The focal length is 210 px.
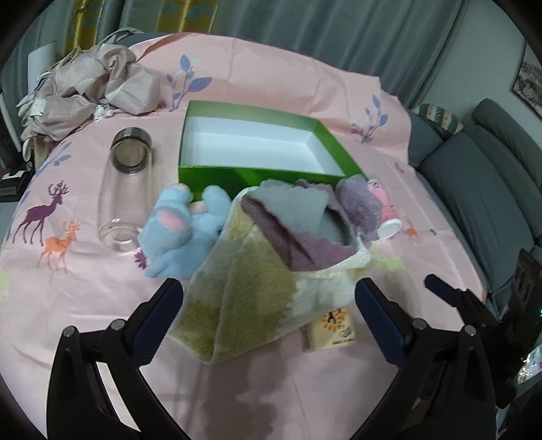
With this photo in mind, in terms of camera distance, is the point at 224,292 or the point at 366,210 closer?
the point at 224,292

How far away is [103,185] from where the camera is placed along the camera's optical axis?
21.5 cm

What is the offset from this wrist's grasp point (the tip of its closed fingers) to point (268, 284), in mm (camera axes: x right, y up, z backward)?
(-2, -12, -20)

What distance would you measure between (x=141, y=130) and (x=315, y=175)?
0.246m

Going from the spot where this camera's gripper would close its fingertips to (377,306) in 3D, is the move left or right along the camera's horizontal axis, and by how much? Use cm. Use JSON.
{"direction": "right", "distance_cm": 4.7}

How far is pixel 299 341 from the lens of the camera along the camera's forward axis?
0.179 metres

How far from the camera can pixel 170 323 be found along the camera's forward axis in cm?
8.3

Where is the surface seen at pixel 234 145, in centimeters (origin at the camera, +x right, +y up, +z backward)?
(-6.7, 13.7, -35.4)

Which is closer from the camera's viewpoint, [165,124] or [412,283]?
[412,283]

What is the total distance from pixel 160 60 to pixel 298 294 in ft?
1.816

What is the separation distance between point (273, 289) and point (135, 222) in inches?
6.96

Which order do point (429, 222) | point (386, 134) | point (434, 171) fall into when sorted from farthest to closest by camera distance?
point (434, 171) > point (386, 134) > point (429, 222)

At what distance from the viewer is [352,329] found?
17.7cm

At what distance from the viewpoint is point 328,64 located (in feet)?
2.622

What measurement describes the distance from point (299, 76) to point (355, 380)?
2.103ft

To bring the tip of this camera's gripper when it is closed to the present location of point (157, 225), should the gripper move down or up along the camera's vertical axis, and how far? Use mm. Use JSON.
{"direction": "up", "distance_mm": 32}

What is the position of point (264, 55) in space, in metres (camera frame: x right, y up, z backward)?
(-0.020, 0.433, -0.415)

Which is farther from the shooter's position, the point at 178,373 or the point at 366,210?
the point at 366,210

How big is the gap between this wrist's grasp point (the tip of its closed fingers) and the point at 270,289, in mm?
26

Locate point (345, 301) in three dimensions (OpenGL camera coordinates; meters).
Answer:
(0.067, -0.072, -0.170)

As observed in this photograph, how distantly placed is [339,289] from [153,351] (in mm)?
153

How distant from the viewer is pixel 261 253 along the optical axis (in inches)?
6.43

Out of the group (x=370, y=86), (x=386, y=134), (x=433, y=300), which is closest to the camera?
(x=433, y=300)

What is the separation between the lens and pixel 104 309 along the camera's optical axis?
0.135 m

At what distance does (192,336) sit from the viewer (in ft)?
0.464

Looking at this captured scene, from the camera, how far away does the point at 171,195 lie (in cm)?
17.9

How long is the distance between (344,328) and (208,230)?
0.518ft
